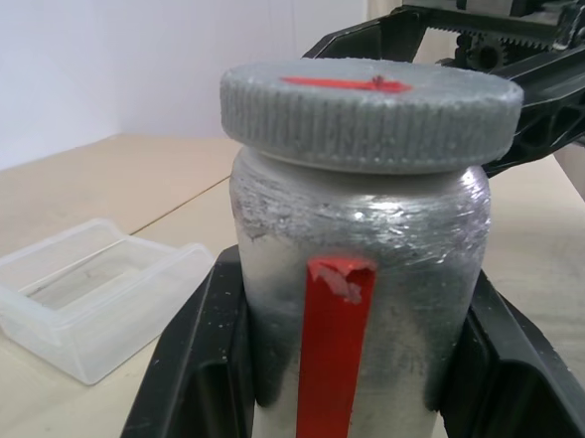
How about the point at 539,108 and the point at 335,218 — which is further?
the point at 539,108

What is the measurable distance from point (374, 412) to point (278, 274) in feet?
0.102

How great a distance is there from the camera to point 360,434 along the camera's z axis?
0.069 m

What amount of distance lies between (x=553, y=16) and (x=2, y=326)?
0.989 feet

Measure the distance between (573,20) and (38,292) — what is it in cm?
30.9

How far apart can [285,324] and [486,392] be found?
0.109 ft

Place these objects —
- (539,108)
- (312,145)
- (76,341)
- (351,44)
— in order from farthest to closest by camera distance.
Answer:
1. (76,341)
2. (351,44)
3. (539,108)
4. (312,145)

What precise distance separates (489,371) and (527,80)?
0.202ft

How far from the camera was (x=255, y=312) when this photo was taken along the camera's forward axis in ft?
0.219

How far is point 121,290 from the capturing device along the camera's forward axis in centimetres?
20.6

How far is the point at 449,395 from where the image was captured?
6.9cm

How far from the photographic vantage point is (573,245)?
0.289m

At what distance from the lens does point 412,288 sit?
0.058m

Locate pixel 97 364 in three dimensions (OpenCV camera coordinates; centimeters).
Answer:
(-9.8, 7.3, 19.6)

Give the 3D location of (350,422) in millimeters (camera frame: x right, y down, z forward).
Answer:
(10, 36, 67)

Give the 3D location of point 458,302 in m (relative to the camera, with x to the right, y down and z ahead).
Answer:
(0.027, 0.013, 0.062)

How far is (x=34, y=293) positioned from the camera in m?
0.260

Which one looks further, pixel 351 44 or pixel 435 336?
pixel 351 44

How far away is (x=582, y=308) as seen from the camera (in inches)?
8.69

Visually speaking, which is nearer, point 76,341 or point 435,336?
point 435,336

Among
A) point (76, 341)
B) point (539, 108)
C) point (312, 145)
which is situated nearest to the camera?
point (312, 145)

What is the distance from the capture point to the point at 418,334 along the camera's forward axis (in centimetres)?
6.1

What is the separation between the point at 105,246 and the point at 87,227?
2.1 centimetres
